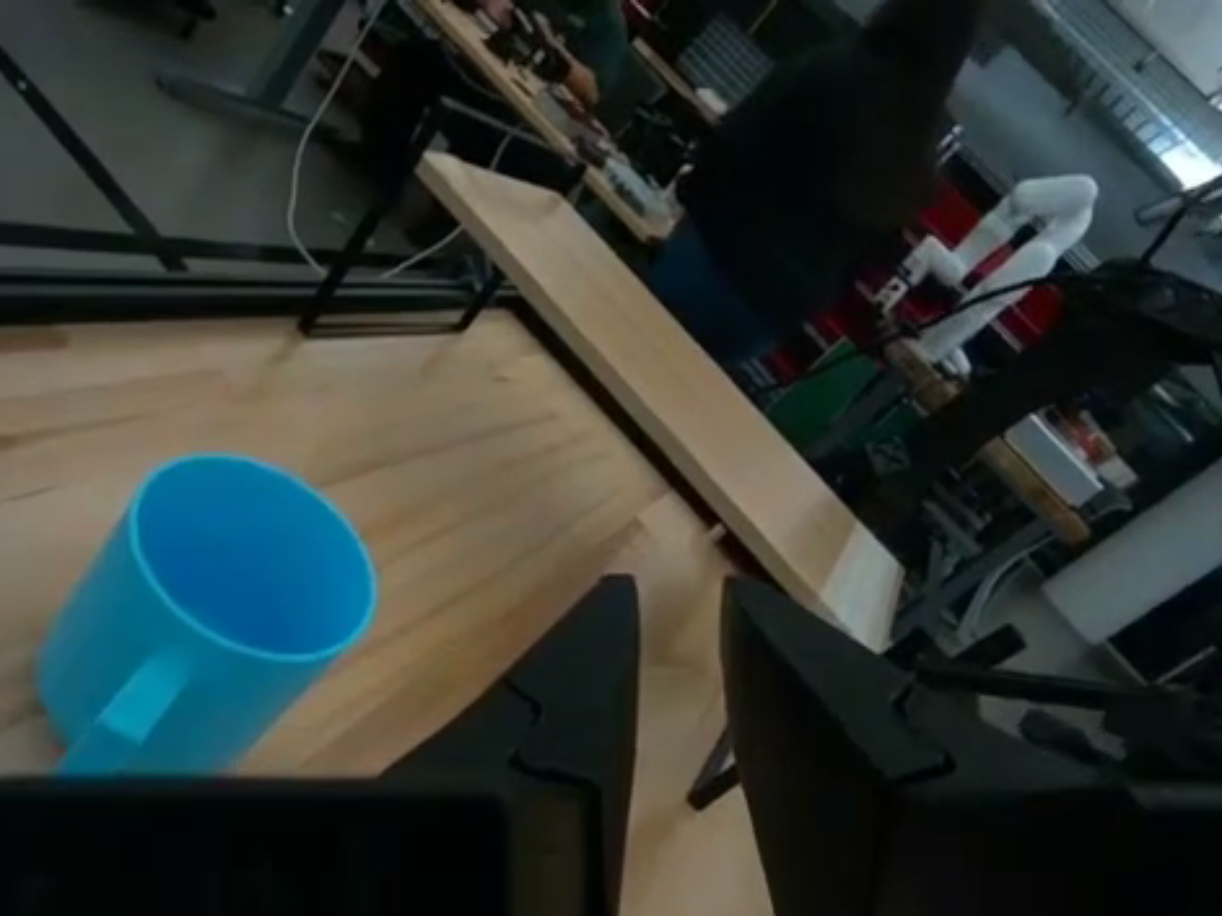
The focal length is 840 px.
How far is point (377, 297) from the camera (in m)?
0.63
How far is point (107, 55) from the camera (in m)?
2.58
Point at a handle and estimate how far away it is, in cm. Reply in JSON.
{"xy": [102, 751], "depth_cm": 22.8}
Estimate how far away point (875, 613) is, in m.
0.50
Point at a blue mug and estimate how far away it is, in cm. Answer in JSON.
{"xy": [224, 598], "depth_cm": 32.4}
